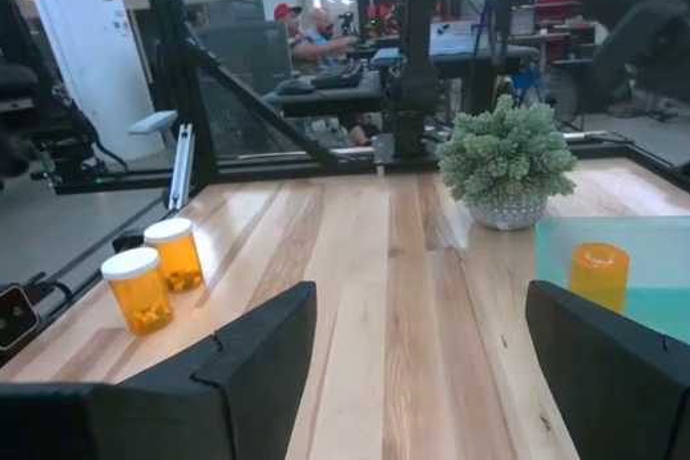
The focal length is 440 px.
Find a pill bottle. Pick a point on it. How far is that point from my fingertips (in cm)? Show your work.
Where the fingertips would meet: pixel (422, 297), depth: about 10.9 cm
Pill bottle: pixel (130, 267), depth: about 35.4 cm
Forward = object depth - fingertip depth = 35.4 - 10.9 = 24.5 cm
Right of the fingertips: about -21.5 cm
Down from the fingertips: about 1.8 cm
Straight-line distance = sqrt(forward^2 + right^2 + down^2) = sqrt(24.5^2 + (-21.5)^2 + 1.8^2) = 32.6 cm
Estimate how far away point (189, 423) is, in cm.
5.1
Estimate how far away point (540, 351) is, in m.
0.098
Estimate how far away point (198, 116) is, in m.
0.734
